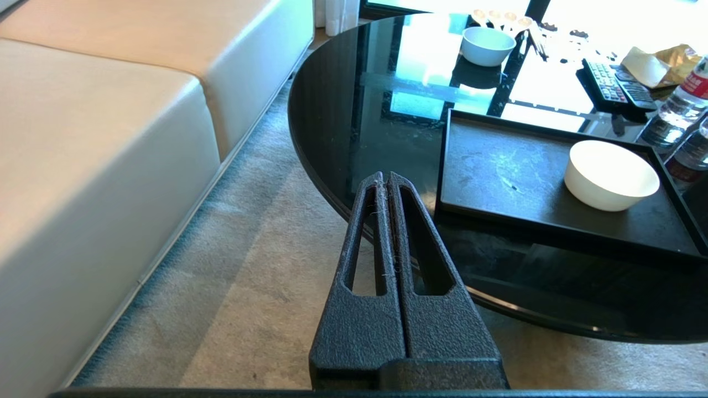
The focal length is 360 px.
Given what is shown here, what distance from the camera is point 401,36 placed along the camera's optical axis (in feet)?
2.964

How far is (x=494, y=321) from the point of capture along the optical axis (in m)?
0.873

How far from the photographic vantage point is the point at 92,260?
571 millimetres

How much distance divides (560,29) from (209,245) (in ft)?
3.796

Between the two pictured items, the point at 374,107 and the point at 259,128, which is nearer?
the point at 374,107

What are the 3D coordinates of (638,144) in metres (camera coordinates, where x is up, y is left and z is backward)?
(0.107, -0.497, -0.621)

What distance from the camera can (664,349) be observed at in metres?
0.849

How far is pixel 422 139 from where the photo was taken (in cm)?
61.5

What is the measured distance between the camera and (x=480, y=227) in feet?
1.605

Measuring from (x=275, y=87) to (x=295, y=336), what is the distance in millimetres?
853

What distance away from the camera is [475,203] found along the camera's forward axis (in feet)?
1.678

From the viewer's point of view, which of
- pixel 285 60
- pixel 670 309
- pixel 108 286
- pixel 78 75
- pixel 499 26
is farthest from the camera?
pixel 285 60

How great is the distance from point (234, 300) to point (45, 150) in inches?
18.92

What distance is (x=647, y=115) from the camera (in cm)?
72.7

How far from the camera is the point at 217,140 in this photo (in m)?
0.927

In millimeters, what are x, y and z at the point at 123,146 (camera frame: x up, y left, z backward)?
(98, 379, -590)

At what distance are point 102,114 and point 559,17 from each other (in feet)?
7.333

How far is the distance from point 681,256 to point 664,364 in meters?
0.562

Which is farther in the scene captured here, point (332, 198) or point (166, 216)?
point (166, 216)

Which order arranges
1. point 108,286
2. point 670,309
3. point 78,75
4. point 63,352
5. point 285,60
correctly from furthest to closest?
1. point 285,60
2. point 78,75
3. point 108,286
4. point 63,352
5. point 670,309

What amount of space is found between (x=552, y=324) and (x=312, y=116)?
477 mm

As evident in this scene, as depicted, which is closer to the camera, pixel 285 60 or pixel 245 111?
pixel 245 111

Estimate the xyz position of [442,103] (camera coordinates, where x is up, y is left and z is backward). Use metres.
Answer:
(0.200, -0.174, -0.702)
